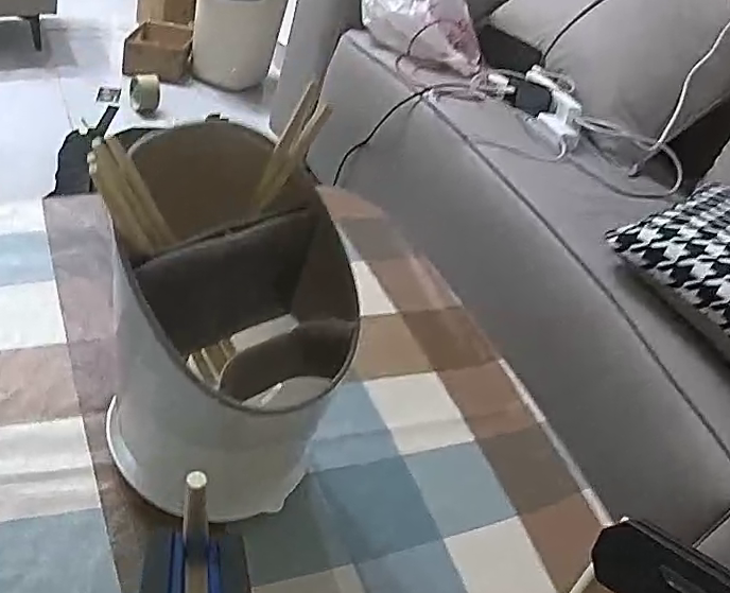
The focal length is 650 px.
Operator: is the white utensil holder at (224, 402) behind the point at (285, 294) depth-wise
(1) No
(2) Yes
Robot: (1) No
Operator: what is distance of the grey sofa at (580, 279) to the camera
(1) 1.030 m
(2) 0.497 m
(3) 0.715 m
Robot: (3) 0.715 m
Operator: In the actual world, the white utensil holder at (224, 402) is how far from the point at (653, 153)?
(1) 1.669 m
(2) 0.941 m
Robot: (2) 0.941 m
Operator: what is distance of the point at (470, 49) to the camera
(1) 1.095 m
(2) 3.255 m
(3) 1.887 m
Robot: (1) 1.095 m
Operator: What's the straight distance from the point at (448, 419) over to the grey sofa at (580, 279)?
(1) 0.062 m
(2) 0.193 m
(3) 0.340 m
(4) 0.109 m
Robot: (3) 0.340 m
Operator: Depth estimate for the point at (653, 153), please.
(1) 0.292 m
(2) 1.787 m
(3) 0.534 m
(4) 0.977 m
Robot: (4) 0.977 m
